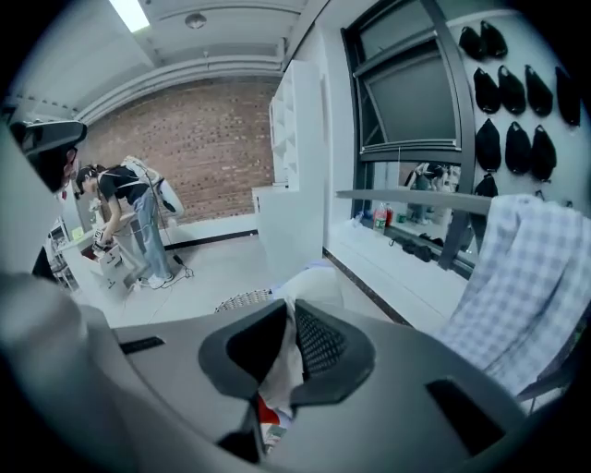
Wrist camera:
depth at the surface at (391,246) (inches) = 37.3
more distant: the surface at (344,298) or the surface at (370,233) = surface at (370,233)
farther from viewpoint the surface at (356,130) vs the surface at (315,102) = surface at (356,130)
nearest to cam (the surface at (244,205)|the surface at (380,151)) = surface at (380,151)
Distance (the surface at (244,205), the surface at (380,151)) (inches) = 75.3
straight-line distance the surface at (356,130) to the surface at (344,298) (inches) = 57.9
distance the surface at (315,102) to the surface at (370,233) (inches) = 48.5
